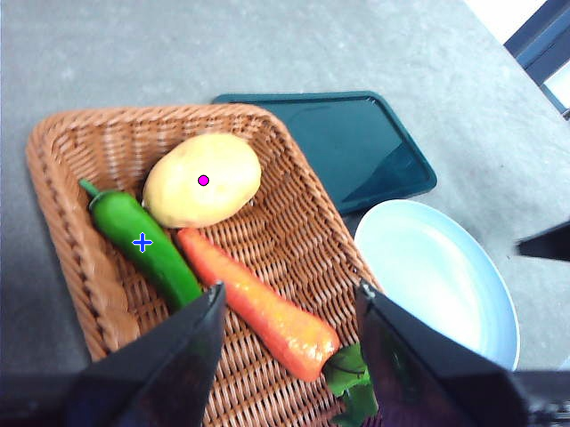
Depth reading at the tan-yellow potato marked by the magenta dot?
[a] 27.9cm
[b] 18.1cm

[a] 27.9cm

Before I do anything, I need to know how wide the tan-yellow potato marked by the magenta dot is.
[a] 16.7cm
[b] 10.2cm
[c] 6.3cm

[c] 6.3cm

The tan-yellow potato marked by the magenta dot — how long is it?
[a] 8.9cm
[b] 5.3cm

[a] 8.9cm

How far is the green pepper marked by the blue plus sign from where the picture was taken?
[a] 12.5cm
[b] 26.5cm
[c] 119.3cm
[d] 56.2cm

[b] 26.5cm

